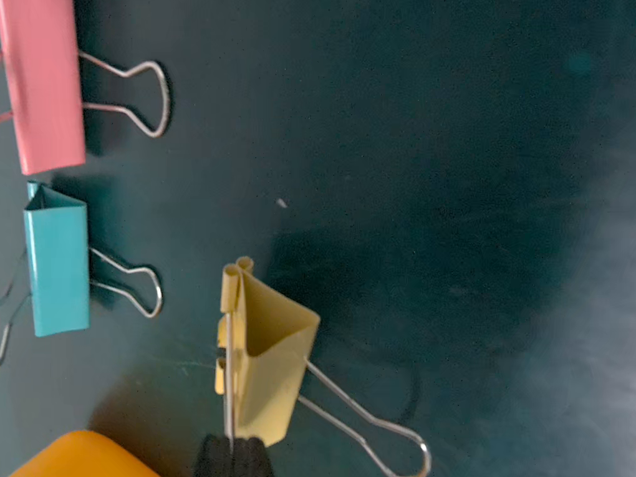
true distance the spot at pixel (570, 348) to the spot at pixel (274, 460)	9.5 cm
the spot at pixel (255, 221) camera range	11.5 cm
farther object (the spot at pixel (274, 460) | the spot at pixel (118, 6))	the spot at pixel (274, 460)
